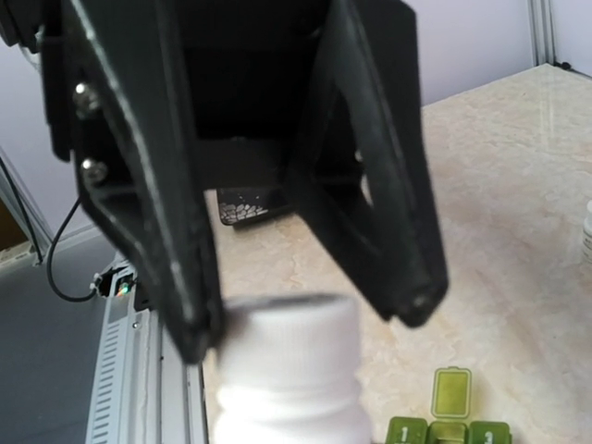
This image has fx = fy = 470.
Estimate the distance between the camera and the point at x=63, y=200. The camera depth at the point at x=63, y=200 is 0.807 meters.
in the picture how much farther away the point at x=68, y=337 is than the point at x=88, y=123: The additional distance from the camera to the point at x=68, y=337, beyond the point at x=88, y=123, is 0.468 meters.
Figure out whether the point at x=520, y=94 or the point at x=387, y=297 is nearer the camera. Between the point at x=387, y=297 and the point at x=520, y=94, the one closer to the camera is the point at x=387, y=297.
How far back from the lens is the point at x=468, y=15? The distance from the camera to the point at x=468, y=15 is 0.791 meters.
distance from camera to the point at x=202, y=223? The range from the camera to the point at x=202, y=223 is 0.071 meters.
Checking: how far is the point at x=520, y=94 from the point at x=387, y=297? The point at x=520, y=94 and the point at x=387, y=297 are 0.780 meters apart.
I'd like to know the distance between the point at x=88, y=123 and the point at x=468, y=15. A straight line from the point at x=88, y=123 to the point at x=468, y=15 would be 0.855 meters long.
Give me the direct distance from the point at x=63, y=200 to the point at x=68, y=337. The segment joining the point at x=63, y=200 and the point at x=68, y=337 has a length of 0.323 meters.
